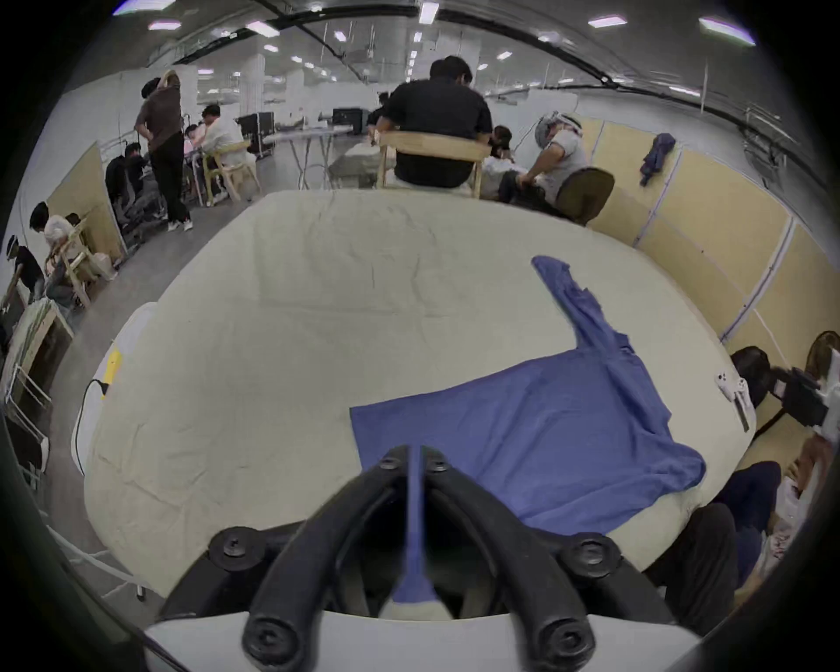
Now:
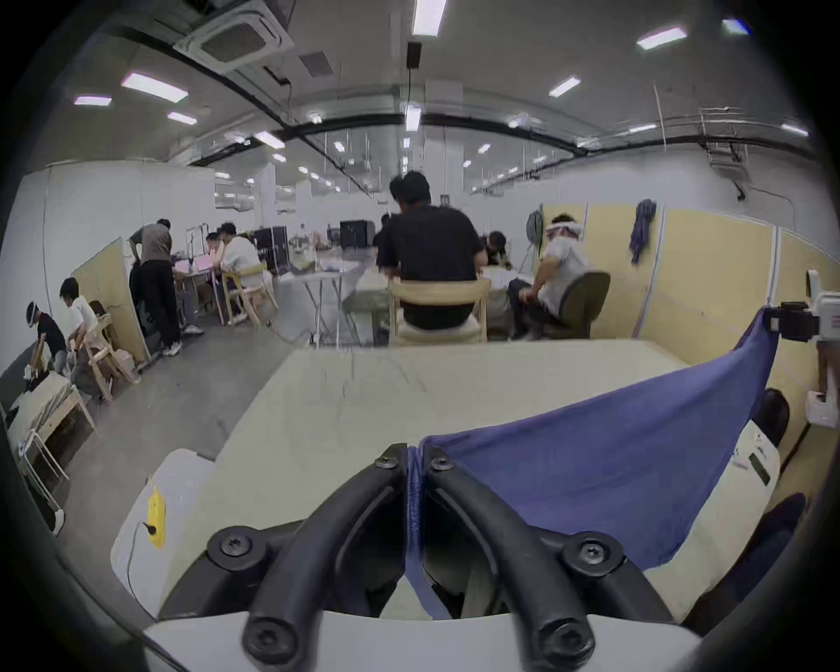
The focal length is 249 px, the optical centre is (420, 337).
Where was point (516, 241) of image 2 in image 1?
[523, 145]
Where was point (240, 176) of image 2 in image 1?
[226, 70]
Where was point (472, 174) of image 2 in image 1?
[486, 79]
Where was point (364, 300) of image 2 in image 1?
[352, 165]
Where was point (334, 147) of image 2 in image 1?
[334, 36]
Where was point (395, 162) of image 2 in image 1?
[402, 55]
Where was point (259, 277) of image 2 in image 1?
[242, 155]
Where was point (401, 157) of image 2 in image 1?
[409, 50]
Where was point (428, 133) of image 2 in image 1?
[444, 29]
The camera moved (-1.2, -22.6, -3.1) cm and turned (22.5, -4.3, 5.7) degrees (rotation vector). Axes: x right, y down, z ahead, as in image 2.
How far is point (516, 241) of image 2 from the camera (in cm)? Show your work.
In image 1: (523, 145)
Lens distortion: too large to triangulate
Depth by eye ≈ 348.2 cm
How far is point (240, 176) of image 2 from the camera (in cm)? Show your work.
In image 1: (226, 70)
Lens distortion: too large to triangulate
Depth by eye ≈ 503.8 cm
